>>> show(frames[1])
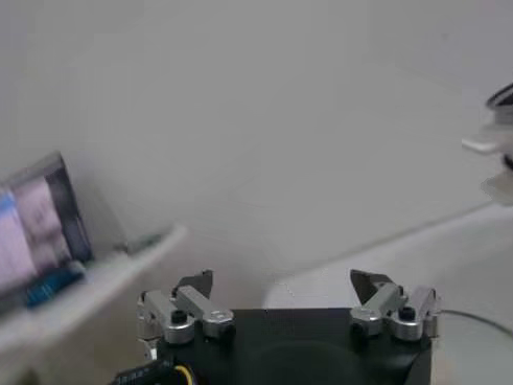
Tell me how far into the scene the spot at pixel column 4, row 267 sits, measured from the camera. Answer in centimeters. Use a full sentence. Measured from the camera, the spot at pixel column 4, row 267 is 85.0 centimeters away.
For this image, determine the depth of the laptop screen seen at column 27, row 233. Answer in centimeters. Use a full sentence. The camera is separated from the laptop screen seen at column 27, row 233 by 83.2 centimeters.
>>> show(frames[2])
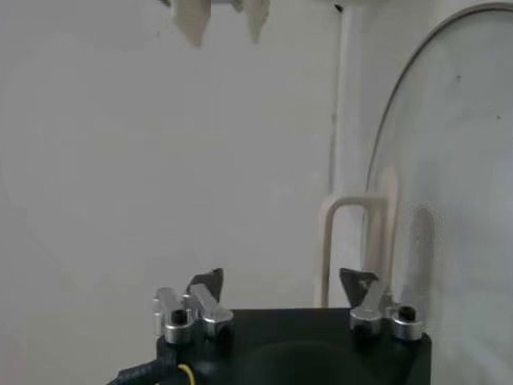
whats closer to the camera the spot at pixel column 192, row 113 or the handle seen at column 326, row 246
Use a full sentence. Of the two, the spot at pixel column 192, row 113 and the handle seen at column 326, row 246, the one nearest the camera is the handle seen at column 326, row 246.
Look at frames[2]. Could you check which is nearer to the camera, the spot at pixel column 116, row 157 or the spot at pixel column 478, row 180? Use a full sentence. Measured from the camera, the closer of the spot at pixel column 116, row 157 and the spot at pixel column 478, row 180 is the spot at pixel column 478, row 180.
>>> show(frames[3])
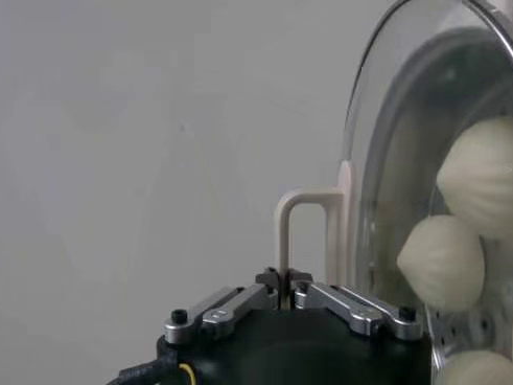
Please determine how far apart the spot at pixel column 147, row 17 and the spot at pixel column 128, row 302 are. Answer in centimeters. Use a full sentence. The actual distance between the spot at pixel column 147, row 17 and the spot at pixel column 128, row 302 is close to 45.2 centimeters.
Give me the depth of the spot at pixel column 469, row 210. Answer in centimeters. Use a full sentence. Along the camera's viewing axis, the spot at pixel column 469, row 210 is 21.3 centimeters out.
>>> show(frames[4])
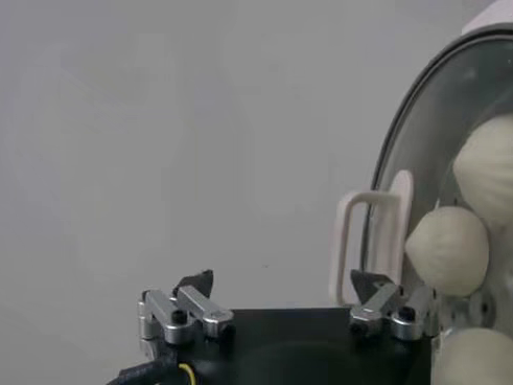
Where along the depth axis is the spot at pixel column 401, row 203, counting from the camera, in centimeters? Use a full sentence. The camera is separated from the spot at pixel column 401, row 203 by 32.6 centimeters.
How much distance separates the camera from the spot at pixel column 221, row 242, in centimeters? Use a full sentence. The photo places the spot at pixel column 221, row 242 at a depth of 54.6 centimeters.
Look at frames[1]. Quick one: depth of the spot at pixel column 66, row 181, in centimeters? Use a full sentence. From the lens, the spot at pixel column 66, row 181 is about 80.4 centimeters away.
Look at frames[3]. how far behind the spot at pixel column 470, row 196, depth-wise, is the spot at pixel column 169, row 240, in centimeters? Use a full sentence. The spot at pixel column 169, row 240 is farther from the camera than the spot at pixel column 470, row 196 by 32.7 centimeters.
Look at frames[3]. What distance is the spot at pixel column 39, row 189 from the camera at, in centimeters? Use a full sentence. The scene depth at the spot at pixel column 39, row 189 is 54.8 centimeters.
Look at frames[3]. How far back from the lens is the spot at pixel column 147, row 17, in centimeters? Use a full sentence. The photo places the spot at pixel column 147, row 17 at a depth of 55.2 centimeters.
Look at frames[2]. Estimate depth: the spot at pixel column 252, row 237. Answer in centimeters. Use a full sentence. The spot at pixel column 252, row 237 is at a depth of 62.4 centimeters.
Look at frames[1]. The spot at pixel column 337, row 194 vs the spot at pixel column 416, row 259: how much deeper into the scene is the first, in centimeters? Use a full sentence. The range offset of the spot at pixel column 337, row 194 beyond the spot at pixel column 416, row 259 is 12.4 centimeters.
